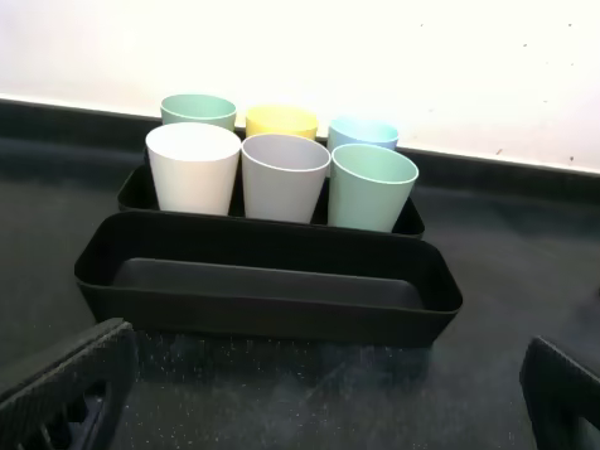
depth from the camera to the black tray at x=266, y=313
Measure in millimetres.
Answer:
It's about 284 mm away.
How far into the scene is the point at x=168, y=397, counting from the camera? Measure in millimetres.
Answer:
The depth is 247 mm.
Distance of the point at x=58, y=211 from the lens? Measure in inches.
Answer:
It's about 15.5 in away.
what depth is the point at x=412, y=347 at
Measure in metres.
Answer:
Approximately 0.309 m.
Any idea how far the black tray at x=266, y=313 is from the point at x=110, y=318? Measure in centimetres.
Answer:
10.6 cm or so.
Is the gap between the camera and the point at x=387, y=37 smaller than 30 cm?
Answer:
No
